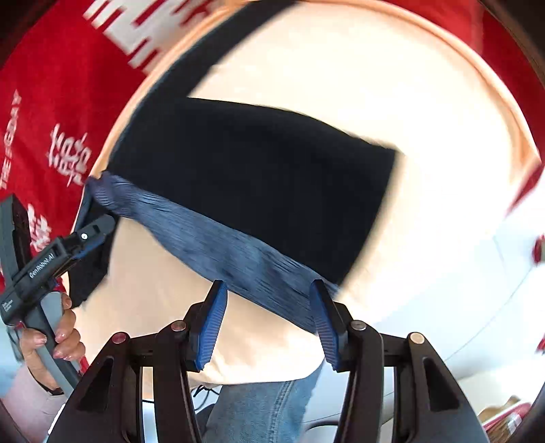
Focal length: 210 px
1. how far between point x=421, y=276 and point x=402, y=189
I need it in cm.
6.0 cm
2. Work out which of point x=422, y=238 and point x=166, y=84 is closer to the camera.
Point x=422, y=238
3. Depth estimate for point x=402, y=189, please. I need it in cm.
11.7 cm
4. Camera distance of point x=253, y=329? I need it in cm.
17.7 cm
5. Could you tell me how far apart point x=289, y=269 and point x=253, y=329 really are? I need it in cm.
7.4 cm
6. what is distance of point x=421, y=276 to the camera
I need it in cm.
11.1 cm
